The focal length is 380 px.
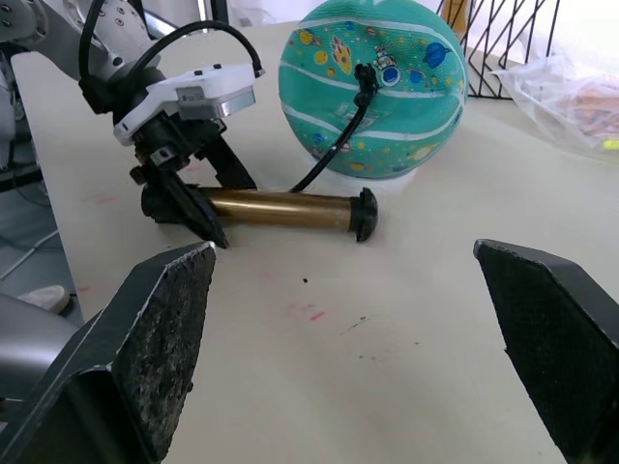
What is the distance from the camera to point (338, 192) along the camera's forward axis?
366mm

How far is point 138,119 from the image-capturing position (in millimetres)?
271

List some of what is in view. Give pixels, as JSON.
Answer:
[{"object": "needle", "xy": [366, 75]}]

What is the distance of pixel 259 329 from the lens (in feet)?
0.818

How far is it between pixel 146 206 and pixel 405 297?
213 mm

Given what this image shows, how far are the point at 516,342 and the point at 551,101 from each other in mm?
545

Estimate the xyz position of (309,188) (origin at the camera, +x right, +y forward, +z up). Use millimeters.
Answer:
(1, 371, 40)

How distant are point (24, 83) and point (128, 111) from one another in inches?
17.28

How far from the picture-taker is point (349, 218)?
31.0 cm

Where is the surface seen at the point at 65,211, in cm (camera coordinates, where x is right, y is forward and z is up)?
(-21.8, 33.9, 1.7)

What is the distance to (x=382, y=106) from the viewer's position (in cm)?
33.7

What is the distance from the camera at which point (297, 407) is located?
21.0 cm

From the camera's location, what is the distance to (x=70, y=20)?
26.8cm

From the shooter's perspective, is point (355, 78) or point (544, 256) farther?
point (355, 78)

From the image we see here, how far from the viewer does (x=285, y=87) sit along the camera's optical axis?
36.7cm

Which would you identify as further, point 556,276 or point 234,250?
point 234,250

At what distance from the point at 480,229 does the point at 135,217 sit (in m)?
0.299
